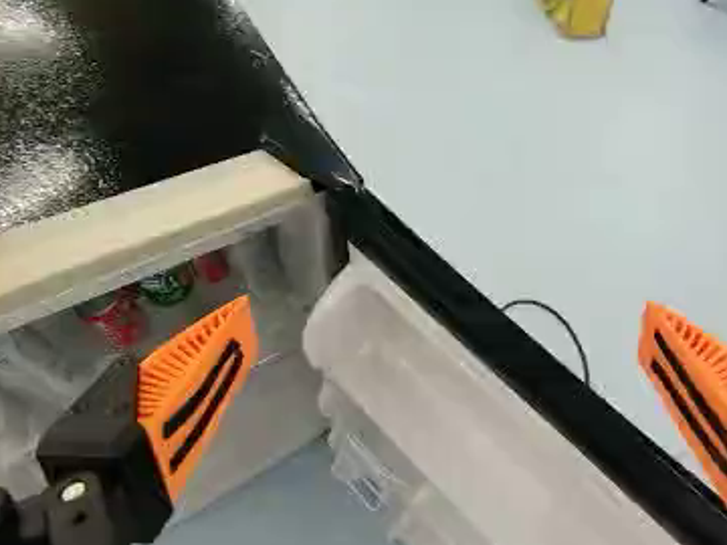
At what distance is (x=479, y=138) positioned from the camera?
152.4cm

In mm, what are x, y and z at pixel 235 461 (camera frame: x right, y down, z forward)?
(-223, 338, 979)

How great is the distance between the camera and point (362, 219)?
15.11 inches

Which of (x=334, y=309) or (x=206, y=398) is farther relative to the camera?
(x=334, y=309)

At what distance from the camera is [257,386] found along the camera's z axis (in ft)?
3.05

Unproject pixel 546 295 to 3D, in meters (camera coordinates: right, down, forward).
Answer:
(0.487, 0.066, 1.241)

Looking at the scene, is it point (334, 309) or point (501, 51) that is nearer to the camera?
point (334, 309)

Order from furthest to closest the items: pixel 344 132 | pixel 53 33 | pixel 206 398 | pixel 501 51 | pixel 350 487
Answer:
pixel 501 51, pixel 344 132, pixel 350 487, pixel 53 33, pixel 206 398

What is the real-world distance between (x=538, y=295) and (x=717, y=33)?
1.83m

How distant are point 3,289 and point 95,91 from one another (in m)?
0.20

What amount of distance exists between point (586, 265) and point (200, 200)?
3.842 ft

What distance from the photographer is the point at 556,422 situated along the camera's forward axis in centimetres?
31.6

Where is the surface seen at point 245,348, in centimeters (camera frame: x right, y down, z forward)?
(-4.0, 2.6, 18.5)

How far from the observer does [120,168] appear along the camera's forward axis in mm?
407

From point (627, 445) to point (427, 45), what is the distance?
1.78m

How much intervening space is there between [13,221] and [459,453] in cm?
38.7

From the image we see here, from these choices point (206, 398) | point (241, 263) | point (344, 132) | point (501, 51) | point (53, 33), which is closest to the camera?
point (206, 398)

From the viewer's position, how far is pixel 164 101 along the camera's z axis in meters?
0.44

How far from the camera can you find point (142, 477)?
0.13m

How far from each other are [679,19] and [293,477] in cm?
247.5

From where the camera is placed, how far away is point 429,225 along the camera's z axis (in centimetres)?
135.2

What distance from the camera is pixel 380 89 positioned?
1.63m

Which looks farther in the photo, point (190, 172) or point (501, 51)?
point (501, 51)
